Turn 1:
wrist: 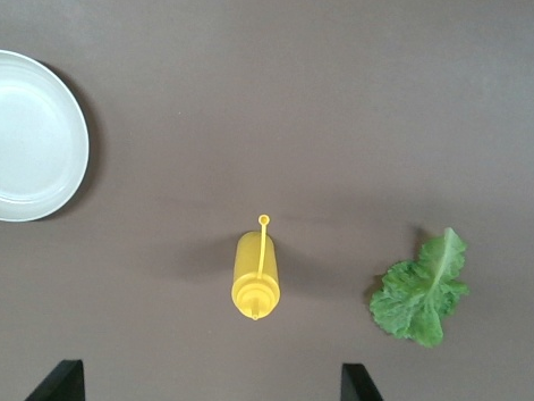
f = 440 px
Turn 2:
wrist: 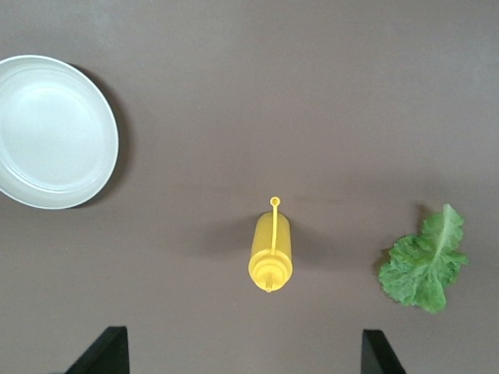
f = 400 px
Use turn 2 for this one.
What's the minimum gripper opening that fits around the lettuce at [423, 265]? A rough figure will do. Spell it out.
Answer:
Ten centimetres
